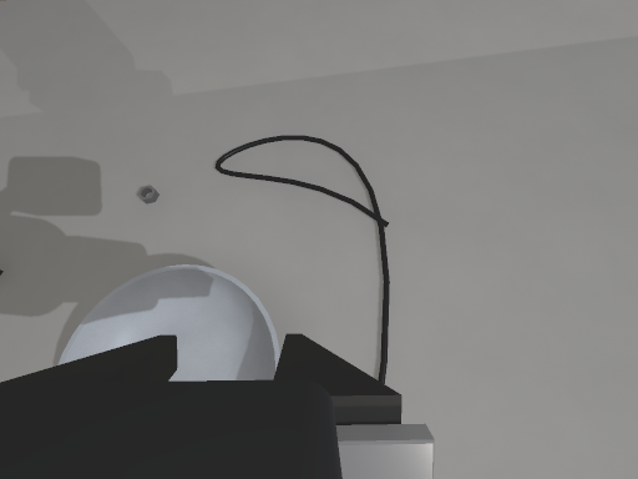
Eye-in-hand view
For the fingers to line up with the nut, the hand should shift 106 mm to the left.
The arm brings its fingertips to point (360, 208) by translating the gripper 70 mm to the right, 60 mm up and 126 mm forward.
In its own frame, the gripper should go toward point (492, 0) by 236 mm to the right and 298 mm up.
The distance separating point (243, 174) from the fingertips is 172 mm.
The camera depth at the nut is 253 mm.
